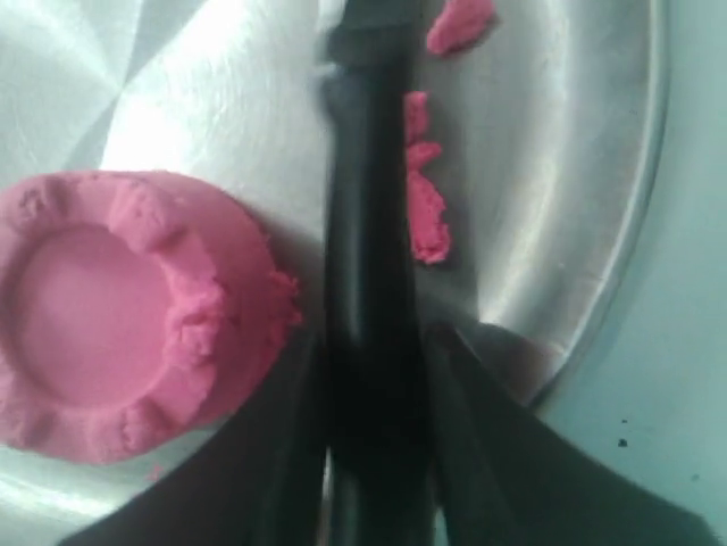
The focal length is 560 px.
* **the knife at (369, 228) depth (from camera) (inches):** 4.4
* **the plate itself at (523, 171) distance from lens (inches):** 5.2
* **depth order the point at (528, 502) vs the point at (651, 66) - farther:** point at (651, 66)
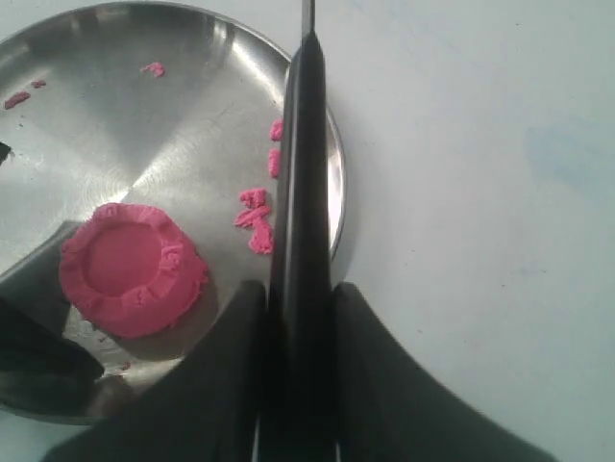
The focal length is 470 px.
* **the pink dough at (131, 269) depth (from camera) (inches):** 9.7
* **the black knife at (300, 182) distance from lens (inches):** 4.8
